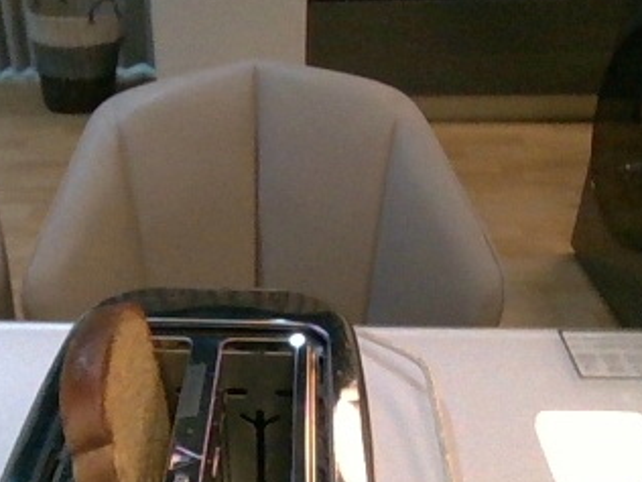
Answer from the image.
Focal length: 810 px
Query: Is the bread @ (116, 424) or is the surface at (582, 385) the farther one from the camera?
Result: Looks like the surface at (582, 385).
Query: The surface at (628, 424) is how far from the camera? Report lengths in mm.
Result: Its depth is about 664 mm.
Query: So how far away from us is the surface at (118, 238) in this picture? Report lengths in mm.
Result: Roughly 861 mm from the viewpoint.
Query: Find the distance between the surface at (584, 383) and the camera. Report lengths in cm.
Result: Looks like 71.0 cm.
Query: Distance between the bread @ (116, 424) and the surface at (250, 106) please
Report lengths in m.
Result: Around 0.646 m.
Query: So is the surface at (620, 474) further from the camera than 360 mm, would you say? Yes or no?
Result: yes
